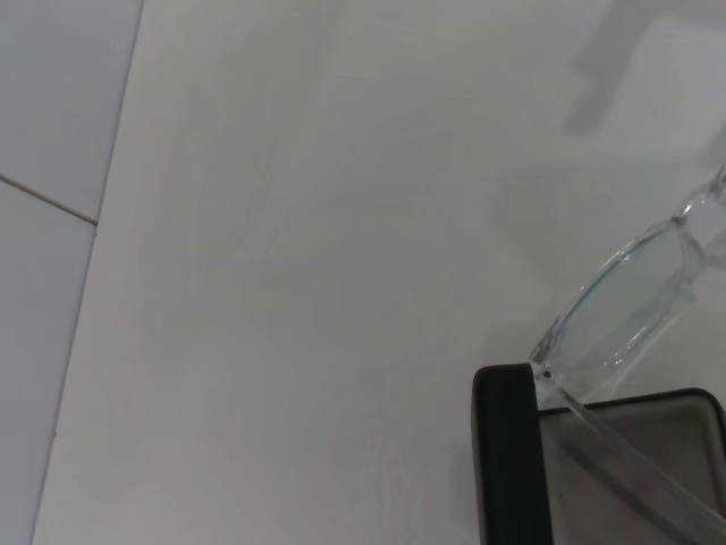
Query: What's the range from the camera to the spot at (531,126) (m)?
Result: 0.315
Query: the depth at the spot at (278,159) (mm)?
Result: 404
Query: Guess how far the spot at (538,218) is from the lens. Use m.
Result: 0.297
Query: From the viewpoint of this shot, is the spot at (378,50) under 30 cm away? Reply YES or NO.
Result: NO
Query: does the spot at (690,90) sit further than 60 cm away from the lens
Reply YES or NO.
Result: NO
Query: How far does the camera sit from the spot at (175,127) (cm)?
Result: 47.5
